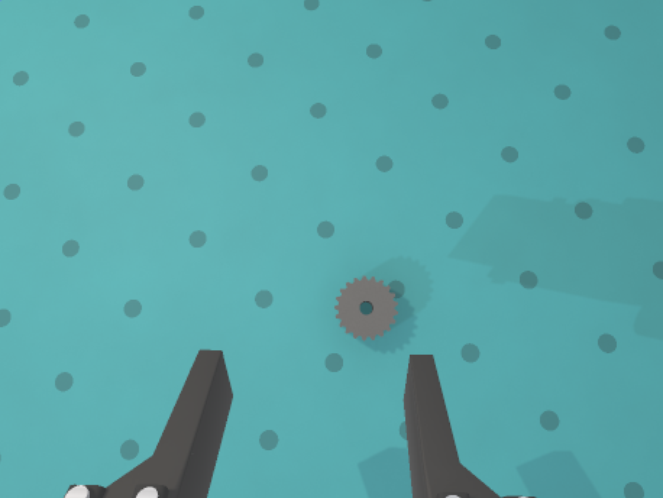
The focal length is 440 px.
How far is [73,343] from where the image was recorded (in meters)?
0.220

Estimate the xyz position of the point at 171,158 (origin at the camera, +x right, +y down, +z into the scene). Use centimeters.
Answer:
(-8.4, -4.8, 23.3)

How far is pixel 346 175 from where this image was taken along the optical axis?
0.741ft

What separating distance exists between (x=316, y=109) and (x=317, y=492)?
0.188m

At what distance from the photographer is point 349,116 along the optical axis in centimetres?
23.1

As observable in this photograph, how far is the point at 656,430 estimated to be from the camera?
0.651 feet

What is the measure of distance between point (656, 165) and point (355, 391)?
19.0 centimetres

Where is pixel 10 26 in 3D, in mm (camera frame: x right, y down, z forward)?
(-181, -126, 251)

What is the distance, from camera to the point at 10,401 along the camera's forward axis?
0.714 feet

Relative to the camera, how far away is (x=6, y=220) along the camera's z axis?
23.2cm

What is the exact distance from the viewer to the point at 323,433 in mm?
207

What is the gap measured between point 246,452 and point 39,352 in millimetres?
112

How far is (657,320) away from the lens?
206 mm
